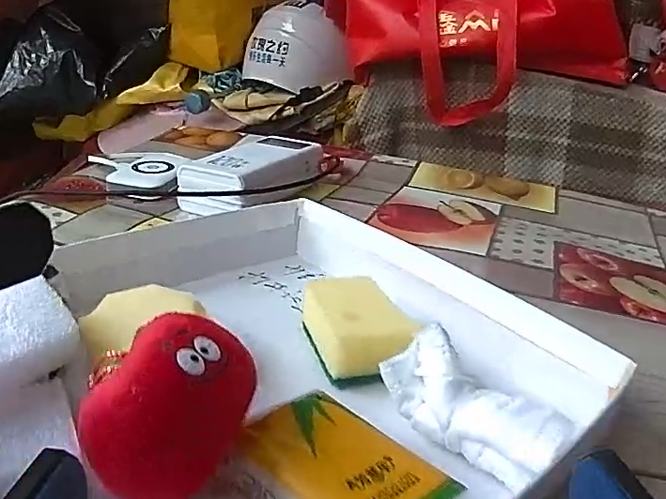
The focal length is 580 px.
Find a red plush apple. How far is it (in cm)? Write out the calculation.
Location: (164, 406)
Endpoints: (116, 368), (225, 457)
Span in the image = √((225 − 116)² + (457 − 368)²) = 141 px
Physical span ≈ 4.5 cm
Depth = focal length × physical span ÷ span in the image = 580 × 4.5 ÷ 141 = 18.5 cm
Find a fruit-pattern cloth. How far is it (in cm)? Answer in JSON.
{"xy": [665, 288], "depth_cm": 40.4}
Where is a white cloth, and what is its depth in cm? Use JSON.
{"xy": [475, 406], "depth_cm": 21.8}
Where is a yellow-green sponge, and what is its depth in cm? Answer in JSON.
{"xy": [357, 321], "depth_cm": 27.4}
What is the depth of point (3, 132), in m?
1.032
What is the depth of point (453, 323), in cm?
30.4
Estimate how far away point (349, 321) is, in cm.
27.4
